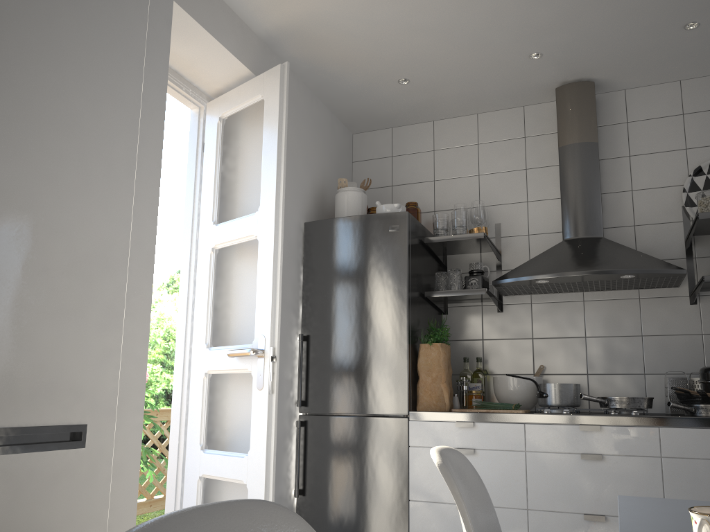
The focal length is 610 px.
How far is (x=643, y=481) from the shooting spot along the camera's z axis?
7.97 feet

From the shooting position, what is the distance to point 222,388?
2.80 meters

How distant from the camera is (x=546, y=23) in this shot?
2.78 meters

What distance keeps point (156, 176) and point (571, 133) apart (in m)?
2.45

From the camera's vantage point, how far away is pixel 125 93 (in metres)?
1.34

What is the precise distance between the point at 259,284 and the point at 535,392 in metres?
1.49

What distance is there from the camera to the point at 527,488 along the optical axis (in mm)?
2599

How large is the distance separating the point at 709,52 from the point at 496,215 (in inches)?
50.5

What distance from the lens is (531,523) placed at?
2562 millimetres

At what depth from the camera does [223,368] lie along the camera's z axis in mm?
2623

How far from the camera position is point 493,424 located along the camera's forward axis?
106 inches

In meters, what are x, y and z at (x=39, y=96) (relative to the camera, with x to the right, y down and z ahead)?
(-0.58, -0.36, 1.13)

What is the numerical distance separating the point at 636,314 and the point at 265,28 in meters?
2.30

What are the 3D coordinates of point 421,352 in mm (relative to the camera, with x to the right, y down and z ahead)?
(321, 303, 2951)

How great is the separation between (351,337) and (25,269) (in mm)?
2002

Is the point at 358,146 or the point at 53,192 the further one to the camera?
the point at 358,146

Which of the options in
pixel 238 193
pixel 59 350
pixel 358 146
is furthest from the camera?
pixel 358 146

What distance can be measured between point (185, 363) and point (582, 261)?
6.27 feet

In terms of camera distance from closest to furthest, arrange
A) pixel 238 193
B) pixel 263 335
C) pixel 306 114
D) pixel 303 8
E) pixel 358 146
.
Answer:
pixel 263 335
pixel 303 8
pixel 238 193
pixel 306 114
pixel 358 146

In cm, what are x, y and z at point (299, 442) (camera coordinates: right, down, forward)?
(-27, 74, 298)

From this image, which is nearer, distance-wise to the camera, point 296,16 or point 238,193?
point 296,16

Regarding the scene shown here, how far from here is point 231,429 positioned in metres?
2.75

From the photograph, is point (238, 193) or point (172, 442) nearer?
point (172, 442)
